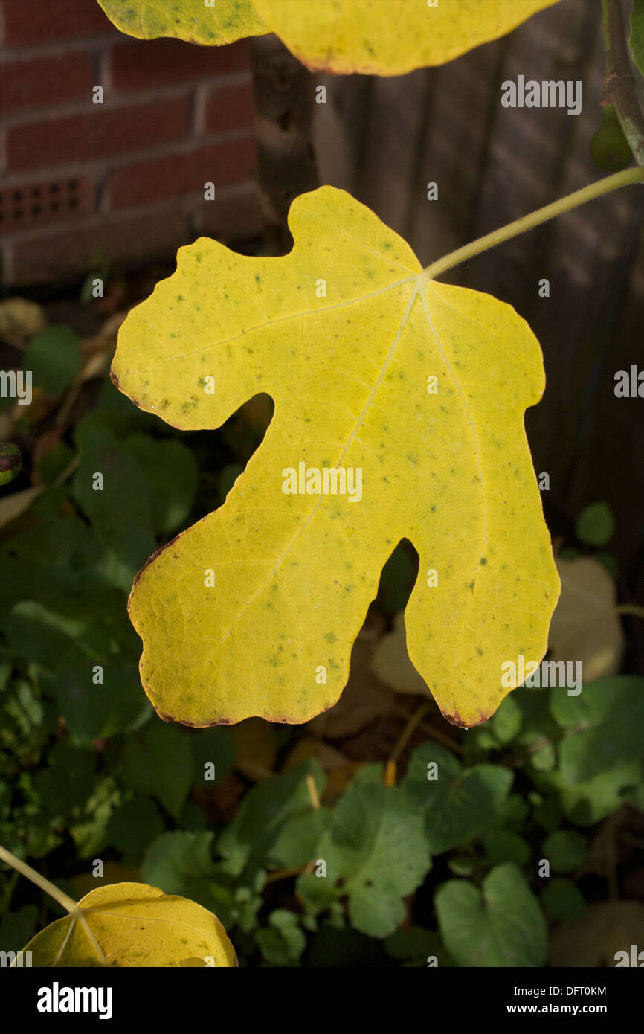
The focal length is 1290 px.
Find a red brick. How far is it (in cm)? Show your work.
Pixel: (97, 132)
Edges: (7, 151), (188, 116)
Size in the image = √((188 − 7)² + (151 − 116)²) = 184 px
True size ≈ 19.8 cm
Distance from the camera = focal length × true size / size in the image = 1290 × 19.8 / 184 = 138.8 cm
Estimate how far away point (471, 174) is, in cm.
134.1
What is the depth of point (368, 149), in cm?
152.0
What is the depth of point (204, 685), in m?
0.554
